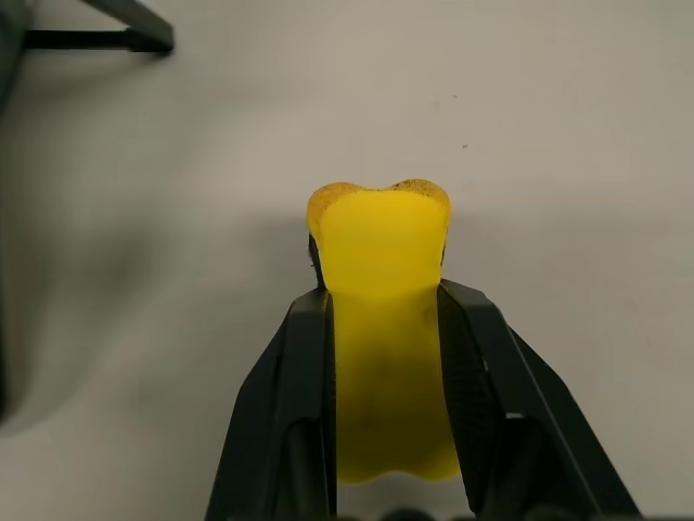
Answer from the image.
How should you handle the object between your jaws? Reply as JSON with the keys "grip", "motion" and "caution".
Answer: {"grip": "keep a steady, moderate hold on both sides", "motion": "move slowly and smoothly", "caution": "avoid squeezing too hard or bumping the dark object nearby"}
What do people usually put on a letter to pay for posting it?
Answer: A postage stamp
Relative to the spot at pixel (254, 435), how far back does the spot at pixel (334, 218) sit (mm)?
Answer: 38 millimeters
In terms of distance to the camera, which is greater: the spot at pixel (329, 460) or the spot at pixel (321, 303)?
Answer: the spot at pixel (321, 303)
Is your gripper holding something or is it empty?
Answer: Holding something
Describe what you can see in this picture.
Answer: A yellow object with a wavy, scuffed end sits between two black gripper jaws above a plain pale surface, with part of a dark object at the upper left.
